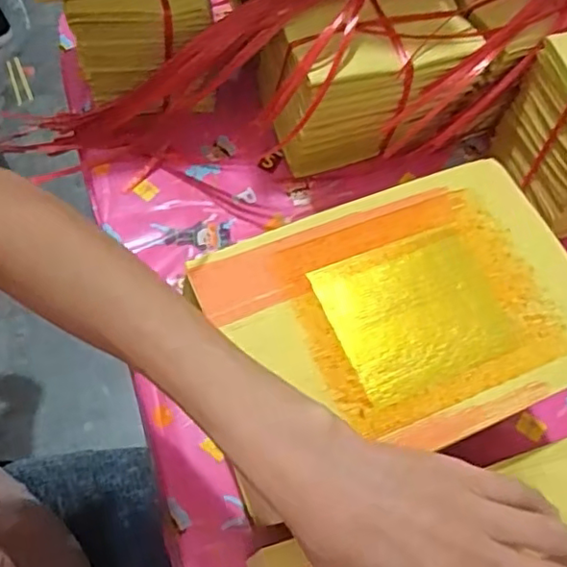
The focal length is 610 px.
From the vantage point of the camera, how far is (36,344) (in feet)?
4.086

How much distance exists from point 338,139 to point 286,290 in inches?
9.28

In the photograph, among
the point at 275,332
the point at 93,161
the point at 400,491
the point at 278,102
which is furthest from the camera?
the point at 93,161

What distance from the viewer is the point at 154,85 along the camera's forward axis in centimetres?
53.3

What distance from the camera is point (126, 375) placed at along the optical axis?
121.9 centimetres

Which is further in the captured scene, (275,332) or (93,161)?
(93,161)

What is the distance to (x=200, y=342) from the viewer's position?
30.3cm

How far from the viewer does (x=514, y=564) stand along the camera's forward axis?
0.281 meters

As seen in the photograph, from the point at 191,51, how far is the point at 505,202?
28.7 cm

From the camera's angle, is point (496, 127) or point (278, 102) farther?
point (496, 127)

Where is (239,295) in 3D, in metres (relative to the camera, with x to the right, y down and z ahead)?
(-0.027, 0.007, 0.366)

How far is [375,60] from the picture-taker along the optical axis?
1.610 ft

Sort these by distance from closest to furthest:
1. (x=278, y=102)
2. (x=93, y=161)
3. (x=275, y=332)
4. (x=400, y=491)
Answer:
(x=400, y=491), (x=275, y=332), (x=278, y=102), (x=93, y=161)

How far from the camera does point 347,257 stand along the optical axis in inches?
15.16

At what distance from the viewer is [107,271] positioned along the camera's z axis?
30.9 cm

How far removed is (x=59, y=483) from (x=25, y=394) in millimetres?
687

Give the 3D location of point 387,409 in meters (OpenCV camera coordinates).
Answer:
(0.058, 0.071, 0.347)

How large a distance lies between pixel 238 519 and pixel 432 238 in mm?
253

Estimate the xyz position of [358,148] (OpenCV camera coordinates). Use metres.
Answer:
(0.071, -0.129, 0.579)

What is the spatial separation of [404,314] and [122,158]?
34.2cm

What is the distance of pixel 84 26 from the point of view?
50.2 centimetres

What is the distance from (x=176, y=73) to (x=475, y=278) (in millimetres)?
312

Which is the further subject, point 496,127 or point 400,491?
point 496,127
